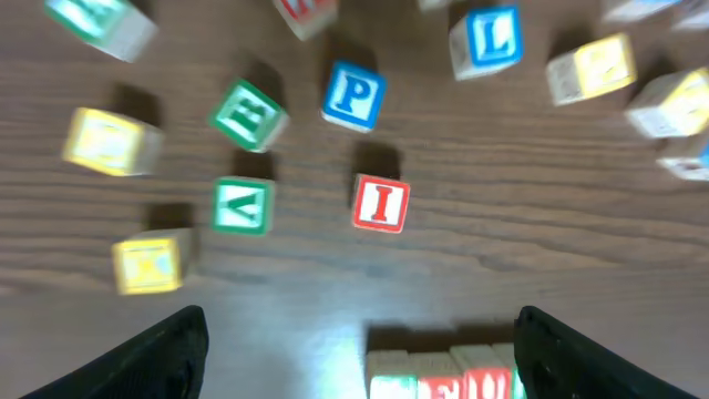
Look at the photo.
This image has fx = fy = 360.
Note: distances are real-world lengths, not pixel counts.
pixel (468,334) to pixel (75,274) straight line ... 265 mm.
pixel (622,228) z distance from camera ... 257 mm.
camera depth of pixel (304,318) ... 244 mm.
